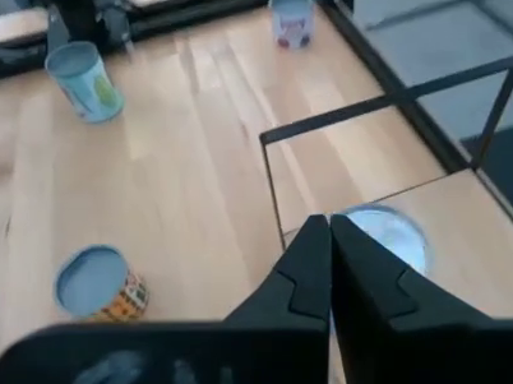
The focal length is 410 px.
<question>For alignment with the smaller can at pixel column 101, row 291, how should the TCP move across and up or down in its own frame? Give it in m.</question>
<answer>It's 0.174 metres left and 0.168 metres down in the gripper's frame.</answer>
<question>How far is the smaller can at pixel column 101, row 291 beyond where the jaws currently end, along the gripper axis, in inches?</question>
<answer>That'd be 7.7 inches.</answer>
